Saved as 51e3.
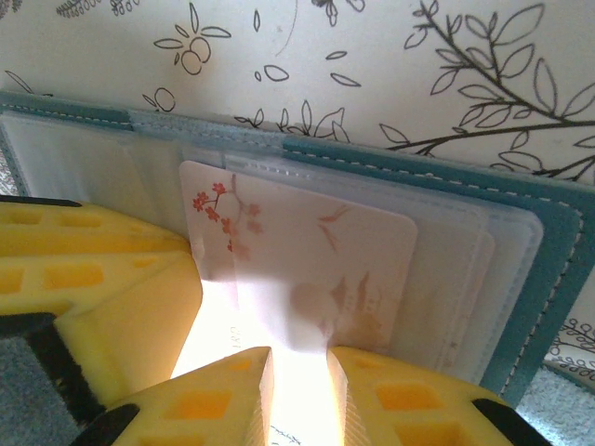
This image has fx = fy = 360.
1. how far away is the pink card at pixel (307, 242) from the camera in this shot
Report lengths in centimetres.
8.0 cm
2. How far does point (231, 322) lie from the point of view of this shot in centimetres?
10.3 cm
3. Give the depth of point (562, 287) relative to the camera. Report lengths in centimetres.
6.6 cm
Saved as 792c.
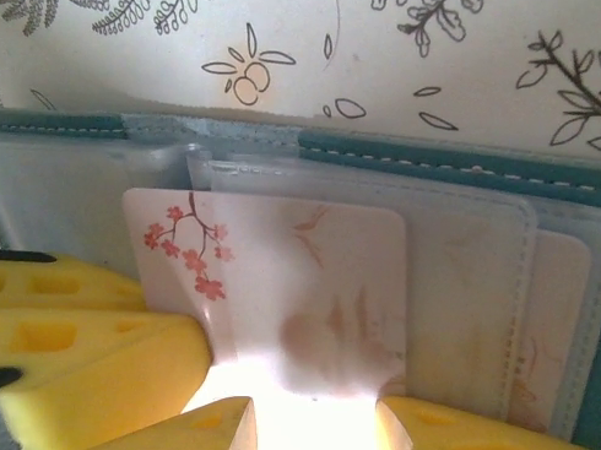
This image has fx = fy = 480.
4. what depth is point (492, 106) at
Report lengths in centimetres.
6.3 cm
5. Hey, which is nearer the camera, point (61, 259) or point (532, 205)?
Point (532, 205)
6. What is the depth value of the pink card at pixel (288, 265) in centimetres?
8.6 cm
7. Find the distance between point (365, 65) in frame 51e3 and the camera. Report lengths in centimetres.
6.3 cm
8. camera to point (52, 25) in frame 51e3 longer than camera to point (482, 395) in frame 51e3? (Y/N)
Y
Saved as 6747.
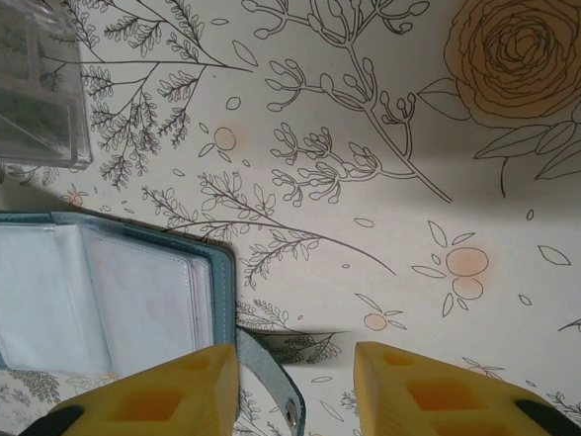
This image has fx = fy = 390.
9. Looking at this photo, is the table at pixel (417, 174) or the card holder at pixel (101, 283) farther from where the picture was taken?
The card holder
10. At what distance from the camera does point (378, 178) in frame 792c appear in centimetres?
7.4 cm
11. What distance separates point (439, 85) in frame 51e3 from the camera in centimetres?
6.0 cm
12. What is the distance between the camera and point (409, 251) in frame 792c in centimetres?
7.4 cm
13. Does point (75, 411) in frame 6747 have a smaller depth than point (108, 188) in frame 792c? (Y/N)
Y
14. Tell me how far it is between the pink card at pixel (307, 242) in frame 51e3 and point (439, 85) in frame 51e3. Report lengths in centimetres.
4.0 cm
